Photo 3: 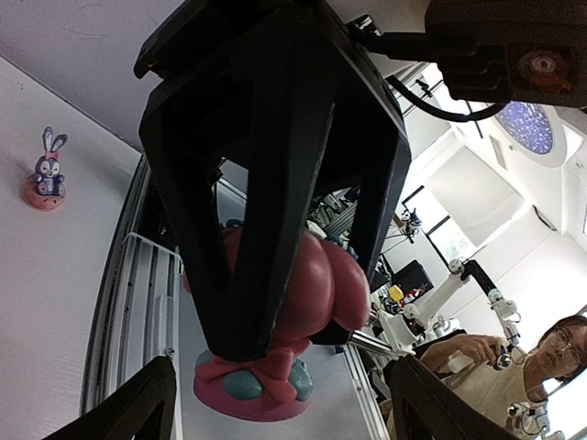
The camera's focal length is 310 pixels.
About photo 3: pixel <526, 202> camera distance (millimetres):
3572
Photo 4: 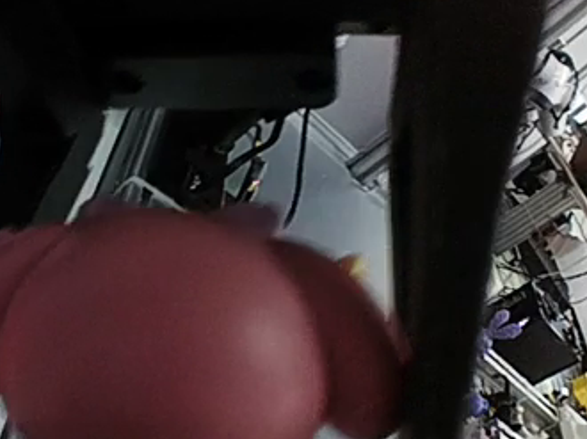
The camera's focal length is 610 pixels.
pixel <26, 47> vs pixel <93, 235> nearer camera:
pixel <93, 235>
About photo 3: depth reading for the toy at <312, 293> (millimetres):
76
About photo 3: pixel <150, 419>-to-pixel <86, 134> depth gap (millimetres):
408
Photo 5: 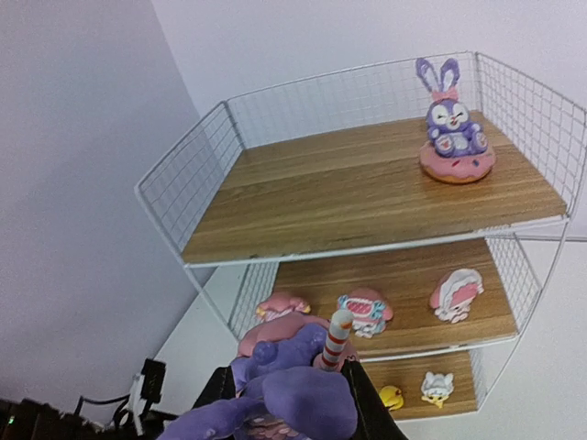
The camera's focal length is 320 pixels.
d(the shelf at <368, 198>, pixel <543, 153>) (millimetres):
563
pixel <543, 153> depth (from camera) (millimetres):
499
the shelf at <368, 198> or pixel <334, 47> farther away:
pixel <334, 47>
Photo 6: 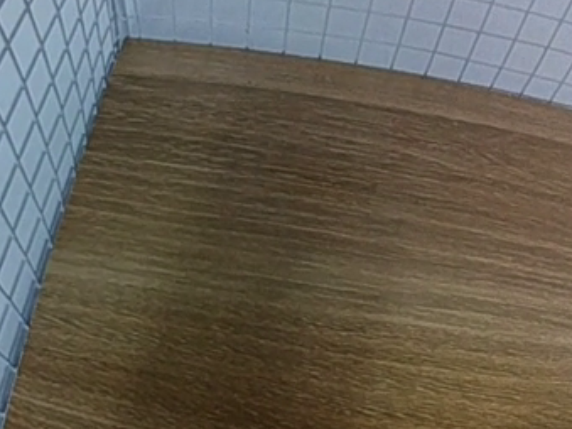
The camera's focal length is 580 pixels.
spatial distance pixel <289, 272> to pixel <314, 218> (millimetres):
19
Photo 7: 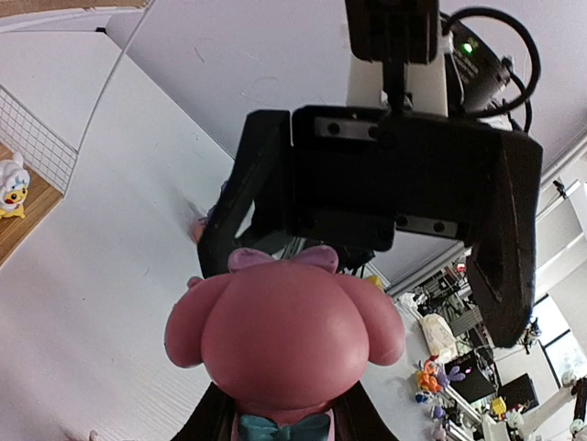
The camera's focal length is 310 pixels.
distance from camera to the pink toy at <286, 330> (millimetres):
57
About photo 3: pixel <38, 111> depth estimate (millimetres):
406
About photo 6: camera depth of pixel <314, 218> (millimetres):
167
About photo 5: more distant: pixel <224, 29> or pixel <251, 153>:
pixel <224, 29>
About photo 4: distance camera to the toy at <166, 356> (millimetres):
55
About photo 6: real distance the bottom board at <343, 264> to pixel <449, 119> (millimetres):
70
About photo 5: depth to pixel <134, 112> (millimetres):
635
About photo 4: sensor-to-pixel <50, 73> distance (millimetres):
104
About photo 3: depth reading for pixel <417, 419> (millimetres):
74
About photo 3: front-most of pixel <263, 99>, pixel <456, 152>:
pixel <263, 99>
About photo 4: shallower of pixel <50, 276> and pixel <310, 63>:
pixel <50, 276>
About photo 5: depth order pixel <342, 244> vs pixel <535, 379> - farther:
pixel <535, 379>
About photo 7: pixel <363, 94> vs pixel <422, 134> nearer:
pixel <422, 134>
